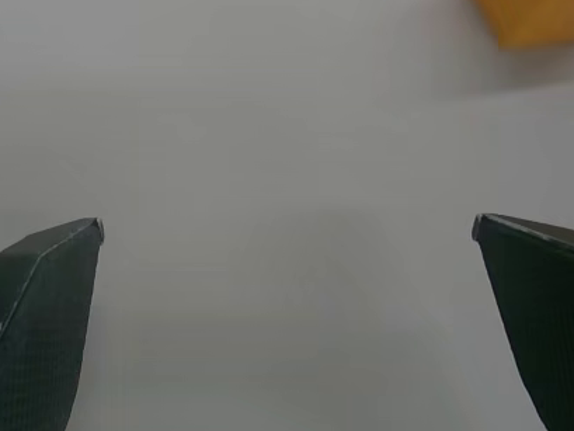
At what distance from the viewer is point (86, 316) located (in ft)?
0.278

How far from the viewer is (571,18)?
15.4cm

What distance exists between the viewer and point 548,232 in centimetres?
8.5

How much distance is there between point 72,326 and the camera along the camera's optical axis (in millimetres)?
78

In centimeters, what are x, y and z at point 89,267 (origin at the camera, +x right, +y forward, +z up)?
(-3.2, 8.6, -0.8)

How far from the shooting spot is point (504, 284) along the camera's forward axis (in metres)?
0.093

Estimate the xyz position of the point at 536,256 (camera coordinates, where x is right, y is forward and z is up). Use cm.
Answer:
(3.5, 8.2, -0.6)

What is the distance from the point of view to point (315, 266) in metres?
0.114

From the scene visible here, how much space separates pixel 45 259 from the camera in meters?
0.070

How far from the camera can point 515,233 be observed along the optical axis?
88mm

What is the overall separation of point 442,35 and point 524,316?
0.088m

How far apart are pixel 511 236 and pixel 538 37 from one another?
92mm

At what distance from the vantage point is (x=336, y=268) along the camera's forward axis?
112 millimetres

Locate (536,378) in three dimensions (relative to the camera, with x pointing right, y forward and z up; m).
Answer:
(0.036, 0.085, -0.024)
